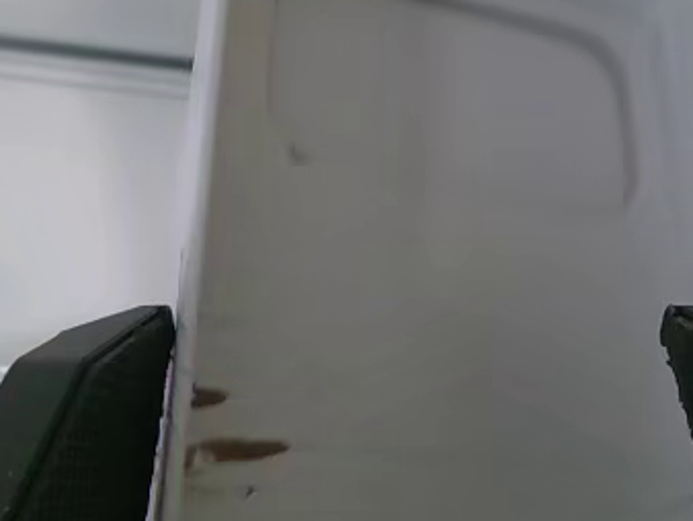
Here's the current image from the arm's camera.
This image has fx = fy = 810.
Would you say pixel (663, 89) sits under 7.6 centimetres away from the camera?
no
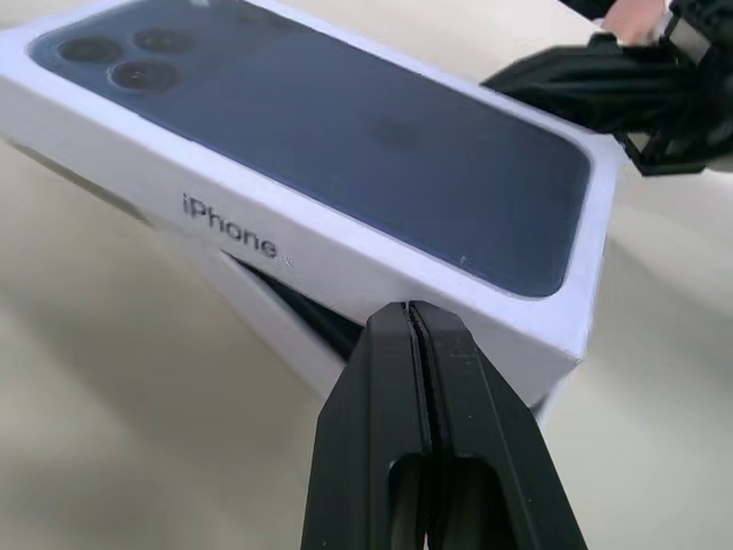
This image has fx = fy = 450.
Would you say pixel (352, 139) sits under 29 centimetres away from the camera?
yes
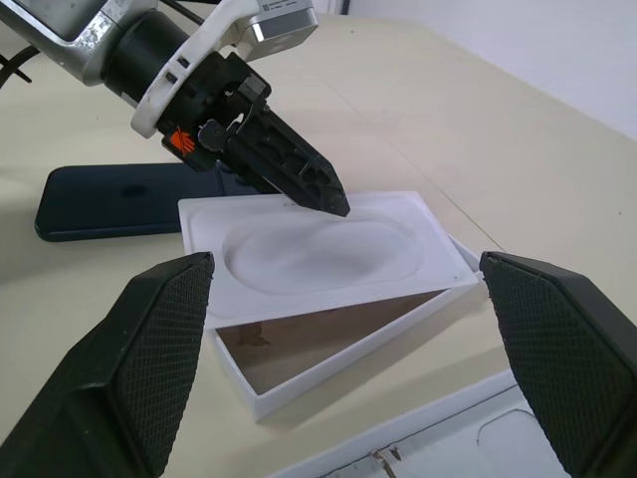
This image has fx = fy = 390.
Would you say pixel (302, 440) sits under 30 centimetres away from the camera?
yes
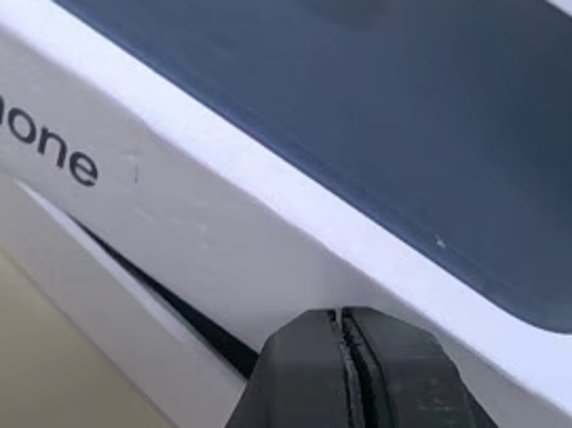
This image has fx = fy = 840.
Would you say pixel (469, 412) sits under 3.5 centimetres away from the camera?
no
